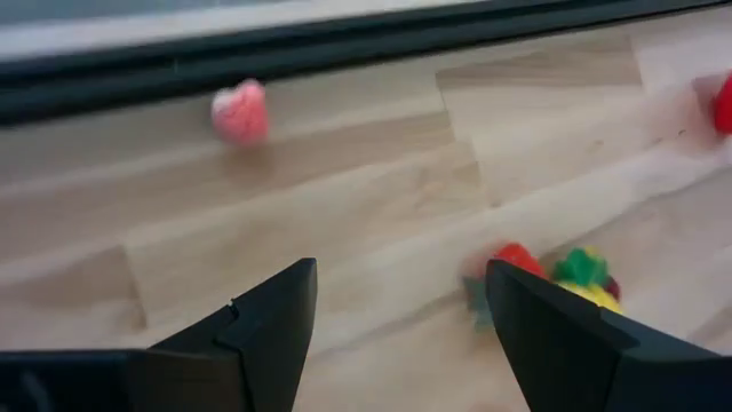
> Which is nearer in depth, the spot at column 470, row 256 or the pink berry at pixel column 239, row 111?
pink berry at pixel column 239, row 111
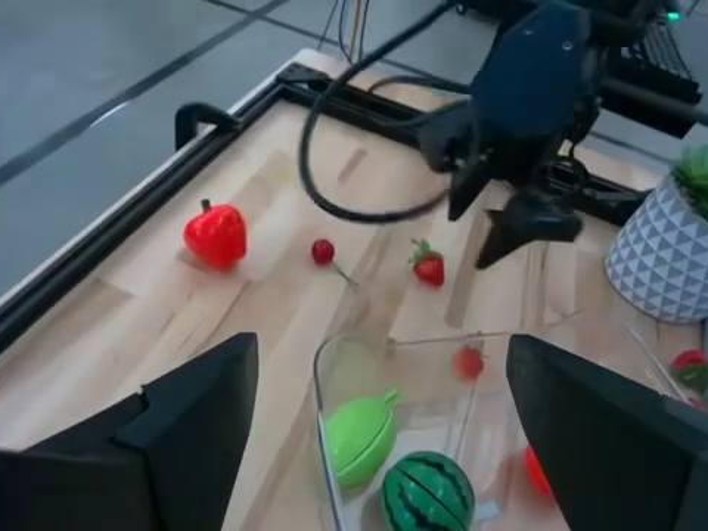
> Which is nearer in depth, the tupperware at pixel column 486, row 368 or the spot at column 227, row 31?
tupperware at pixel column 486, row 368
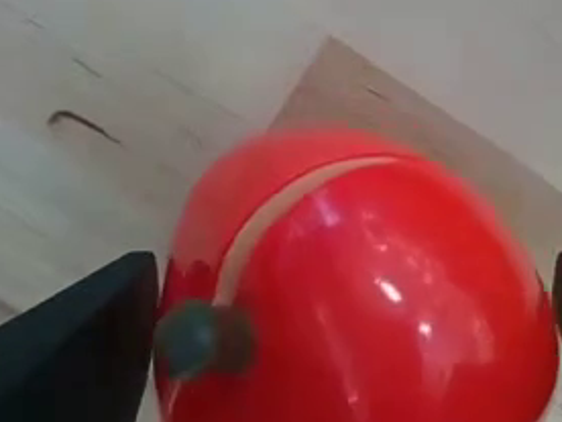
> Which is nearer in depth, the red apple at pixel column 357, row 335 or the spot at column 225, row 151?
red apple at pixel column 357, row 335
